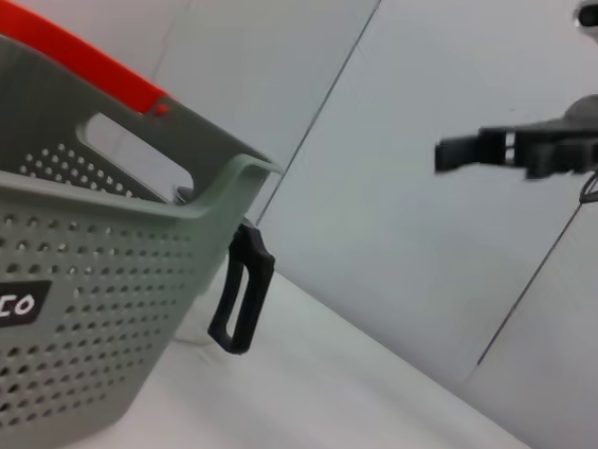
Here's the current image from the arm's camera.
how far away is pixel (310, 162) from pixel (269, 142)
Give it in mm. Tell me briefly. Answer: The actual distance between pixel (269, 142) and pixel (310, 162) is close to 119 mm.
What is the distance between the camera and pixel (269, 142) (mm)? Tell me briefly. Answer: In camera coordinates, pixel (269, 142) has a depth of 879 mm.
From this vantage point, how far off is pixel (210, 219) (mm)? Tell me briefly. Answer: The camera is separated from pixel (210, 219) by 339 mm.
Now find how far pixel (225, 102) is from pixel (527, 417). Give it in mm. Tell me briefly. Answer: The Euclidean distance from pixel (527, 417) to pixel (225, 102) measures 577 mm.
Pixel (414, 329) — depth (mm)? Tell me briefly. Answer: The estimated depth of pixel (414, 329) from the camera is 927 mm.
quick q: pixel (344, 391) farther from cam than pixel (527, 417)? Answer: no
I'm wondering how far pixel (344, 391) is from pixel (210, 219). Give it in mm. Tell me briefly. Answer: The vector from pixel (210, 219) to pixel (344, 391) has a length of 389 mm.
